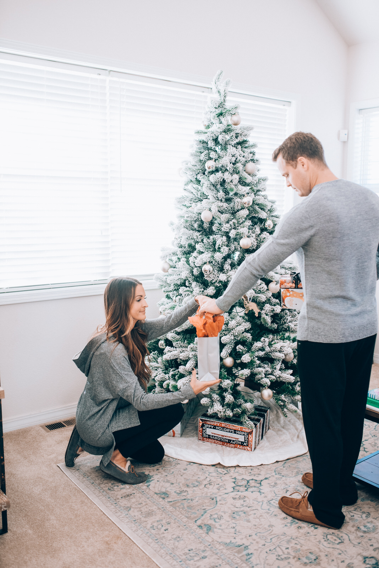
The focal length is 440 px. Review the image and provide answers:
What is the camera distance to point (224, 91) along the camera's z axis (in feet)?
8.36

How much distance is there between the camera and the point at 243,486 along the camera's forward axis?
2.12m

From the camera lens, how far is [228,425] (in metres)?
2.48

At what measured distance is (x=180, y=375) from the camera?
2561mm

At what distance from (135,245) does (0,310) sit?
1.02 m

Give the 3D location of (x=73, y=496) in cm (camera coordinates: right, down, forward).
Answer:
(-54, 98, 205)

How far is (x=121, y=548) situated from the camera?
5.59 ft

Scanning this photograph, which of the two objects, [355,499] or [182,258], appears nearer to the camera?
[355,499]

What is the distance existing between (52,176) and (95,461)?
1736 millimetres

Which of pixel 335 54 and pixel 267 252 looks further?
pixel 335 54

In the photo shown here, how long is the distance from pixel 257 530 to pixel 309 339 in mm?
824

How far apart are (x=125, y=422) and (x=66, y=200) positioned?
151 cm

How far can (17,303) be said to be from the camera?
2.75 metres

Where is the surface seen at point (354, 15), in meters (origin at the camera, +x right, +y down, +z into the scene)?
(1.43, -2.33, 3.84)

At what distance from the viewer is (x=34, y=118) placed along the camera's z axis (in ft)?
8.96

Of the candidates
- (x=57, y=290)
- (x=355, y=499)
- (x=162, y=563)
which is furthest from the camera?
(x=57, y=290)

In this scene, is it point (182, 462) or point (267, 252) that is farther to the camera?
point (182, 462)

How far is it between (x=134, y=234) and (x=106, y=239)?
0.73 ft

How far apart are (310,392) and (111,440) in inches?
39.9

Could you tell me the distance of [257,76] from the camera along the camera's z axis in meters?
3.64

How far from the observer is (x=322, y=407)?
1664mm

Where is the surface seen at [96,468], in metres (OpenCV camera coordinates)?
(-0.48, 0.96, 2.30)

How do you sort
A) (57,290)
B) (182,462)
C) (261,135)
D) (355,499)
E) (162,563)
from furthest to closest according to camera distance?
1. (261,135)
2. (57,290)
3. (182,462)
4. (355,499)
5. (162,563)
